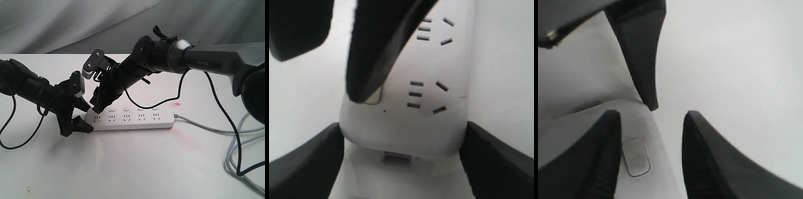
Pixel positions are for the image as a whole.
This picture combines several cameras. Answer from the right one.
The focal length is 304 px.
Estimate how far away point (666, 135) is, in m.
0.186
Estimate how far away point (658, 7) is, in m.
0.119
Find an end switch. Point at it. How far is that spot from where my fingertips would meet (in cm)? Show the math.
Where the fingertips would meet: pixel (652, 148), depth ≈ 12.0 cm
End switch: pixel (636, 156), depth ≈ 15.6 cm
Forward = object depth − fingertip depth = 15.6 − 12.0 = 3.6 cm
Right of the fingertips ≈ -0.7 cm
Down from the fingertips ≈ 1.4 cm
Straight-line distance = √(forward² + right² + down²) = √(3.6² + (-0.7)² + 1.4²) = 3.9 cm
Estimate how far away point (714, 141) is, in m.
0.091
